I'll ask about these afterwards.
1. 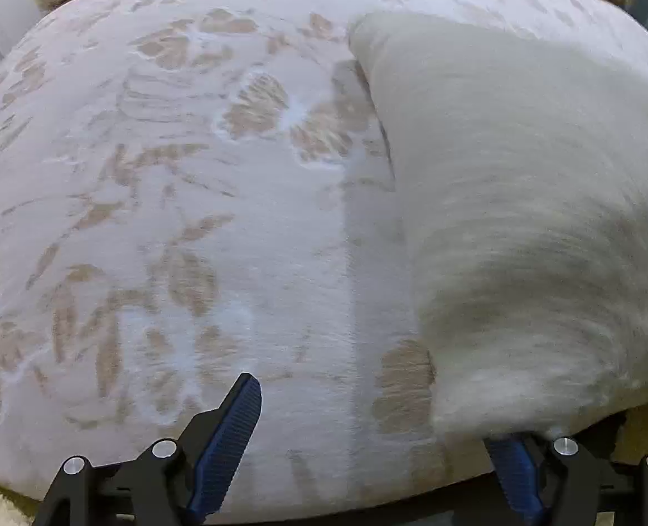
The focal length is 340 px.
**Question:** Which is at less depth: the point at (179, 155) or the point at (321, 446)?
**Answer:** The point at (321, 446)

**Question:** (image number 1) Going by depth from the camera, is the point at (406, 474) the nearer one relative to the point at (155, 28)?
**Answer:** Yes

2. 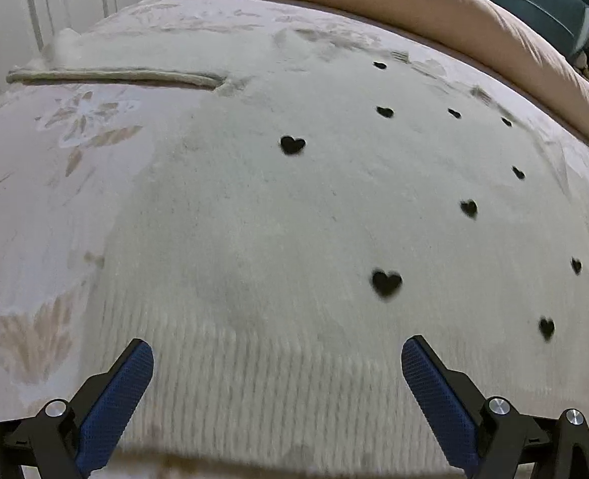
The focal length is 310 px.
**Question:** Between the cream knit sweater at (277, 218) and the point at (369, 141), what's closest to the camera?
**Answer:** The cream knit sweater at (277, 218)

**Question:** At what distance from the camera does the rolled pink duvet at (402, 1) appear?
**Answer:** 52.2 cm

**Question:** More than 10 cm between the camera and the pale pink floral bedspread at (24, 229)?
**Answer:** Yes

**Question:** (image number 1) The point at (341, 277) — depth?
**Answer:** 15.9 cm

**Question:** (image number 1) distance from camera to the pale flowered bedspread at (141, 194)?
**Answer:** 17.9 cm

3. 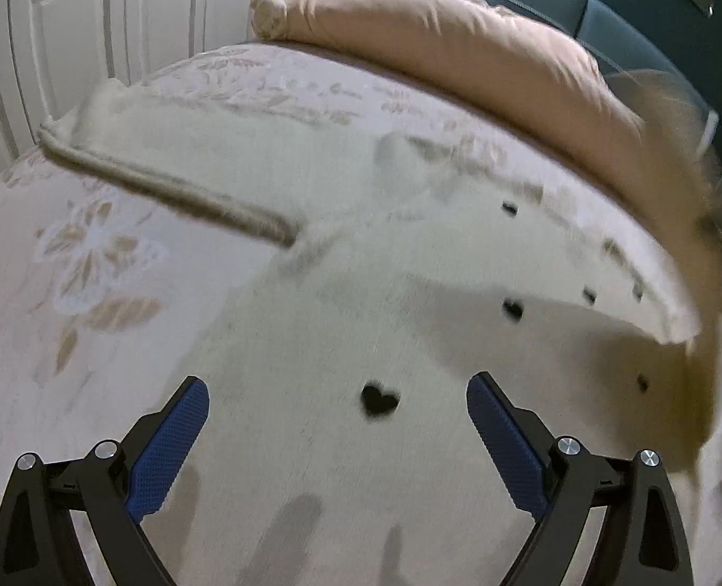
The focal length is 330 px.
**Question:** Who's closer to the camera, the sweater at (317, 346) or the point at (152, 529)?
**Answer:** The point at (152, 529)

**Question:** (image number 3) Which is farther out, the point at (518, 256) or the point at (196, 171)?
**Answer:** The point at (518, 256)

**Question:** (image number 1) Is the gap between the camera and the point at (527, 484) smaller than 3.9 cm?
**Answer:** No

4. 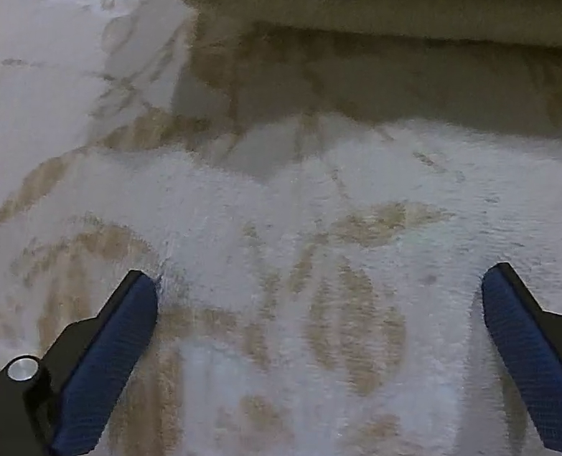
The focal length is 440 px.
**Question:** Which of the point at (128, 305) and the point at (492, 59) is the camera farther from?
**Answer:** The point at (492, 59)

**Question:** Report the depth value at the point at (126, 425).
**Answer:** 10.5 cm

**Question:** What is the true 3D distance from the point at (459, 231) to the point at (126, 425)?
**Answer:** 10.2 cm

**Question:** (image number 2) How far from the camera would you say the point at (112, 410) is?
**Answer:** 7.0 cm

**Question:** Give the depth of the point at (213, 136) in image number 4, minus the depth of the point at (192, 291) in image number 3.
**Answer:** -4.1 cm

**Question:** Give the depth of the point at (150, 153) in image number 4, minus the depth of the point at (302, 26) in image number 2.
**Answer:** -30.4 cm

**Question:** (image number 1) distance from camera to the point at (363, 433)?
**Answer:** 13.1 cm

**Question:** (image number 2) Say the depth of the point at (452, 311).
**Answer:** 18.5 cm

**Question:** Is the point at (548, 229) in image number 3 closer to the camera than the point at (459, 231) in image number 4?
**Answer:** No

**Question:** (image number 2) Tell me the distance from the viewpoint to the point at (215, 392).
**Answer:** 13.5 cm

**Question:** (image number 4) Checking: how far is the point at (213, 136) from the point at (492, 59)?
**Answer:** 9.5 cm

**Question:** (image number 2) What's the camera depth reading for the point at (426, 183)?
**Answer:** 25.1 cm

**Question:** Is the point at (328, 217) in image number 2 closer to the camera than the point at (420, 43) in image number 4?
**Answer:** No

